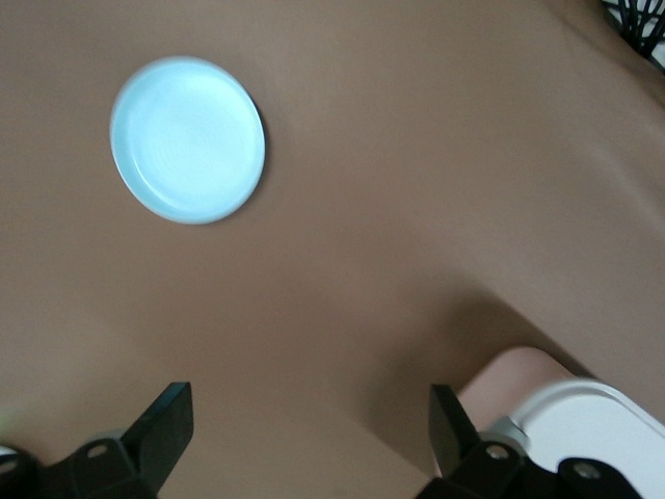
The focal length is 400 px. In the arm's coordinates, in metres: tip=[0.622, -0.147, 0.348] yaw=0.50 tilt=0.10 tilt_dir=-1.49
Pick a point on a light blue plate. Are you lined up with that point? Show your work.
Light blue plate: at (188, 140)
Where the gripper would land: (339, 253)
Offset right in the image ≈ -0.181 m
Offset up in the image ≈ 0.142 m
Image right, in the arm's axes = (cos(yaw), sin(yaw)) = (cos(0.50), sin(0.50)) = (0.878, 0.479)
Image up, in the arm's axes = (-sin(yaw), cos(yaw)) = (-0.479, 0.878)
Move = offset right × image right + offset up × image up = -0.181 × (0.878, 0.479) + 0.142 × (-0.479, 0.878) = (-0.227, 0.038) m
New position = tip + move = (0.622, -0.147) + (-0.227, 0.038) = (0.395, -0.109) m
Length of the move = √((-0.227)² + 0.038²) = 0.230 m
Lined up (within 0.02 m)? 0.230 ≥ 0.02, so no
